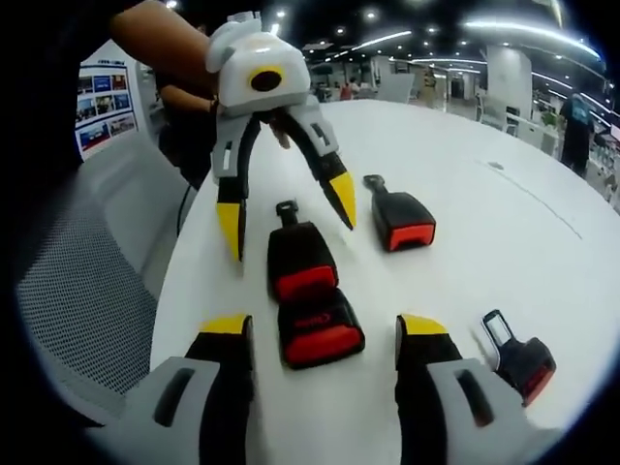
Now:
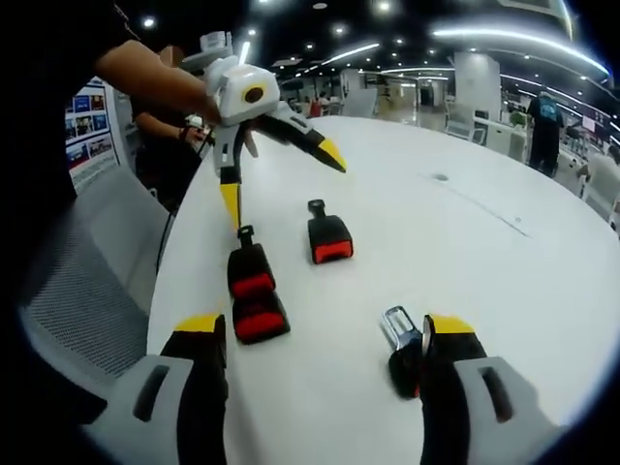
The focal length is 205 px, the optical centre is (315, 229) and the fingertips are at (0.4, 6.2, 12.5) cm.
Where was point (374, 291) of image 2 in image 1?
[462, 288]
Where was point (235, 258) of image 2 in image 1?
[278, 240]
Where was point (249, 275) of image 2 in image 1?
[301, 267]
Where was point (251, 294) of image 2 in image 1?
[306, 295]
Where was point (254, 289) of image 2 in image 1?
[309, 286]
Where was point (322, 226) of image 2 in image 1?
[395, 203]
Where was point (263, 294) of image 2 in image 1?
[323, 295]
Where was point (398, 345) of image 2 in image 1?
[499, 358]
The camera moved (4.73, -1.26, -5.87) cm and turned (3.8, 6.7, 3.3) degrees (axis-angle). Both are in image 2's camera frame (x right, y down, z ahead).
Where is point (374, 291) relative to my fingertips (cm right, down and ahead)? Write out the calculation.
Match in image 1: (462, 288)
Lens distortion: too large to triangulate
Depth ≈ 20.4 cm
Right of the camera ≈ 6.3 cm
Down from the camera ≈ 6.5 cm
From the fingertips = (right, down, depth) − fingertips = (6.3, 6.5, 20.4) − (0.4, 6.2, 12.5) = (5.9, 0.3, 7.9) cm
If I closed now, would that point be between the fingertips? no
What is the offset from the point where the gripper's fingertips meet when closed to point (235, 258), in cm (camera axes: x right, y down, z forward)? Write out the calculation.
Match in image 1: (278, 240)
Lens distortion: too large to triangulate
Depth ≈ 23.0 cm
Right of the camera ≈ -9.4 cm
Down from the camera ≈ 3.4 cm
From the fingertips = (right, down, depth) − fingertips = (-9.4, 3.4, 23.0) − (0.4, 6.2, 12.5) = (-9.8, -2.8, 10.5) cm
If I closed now, would that point be between the fingertips? no
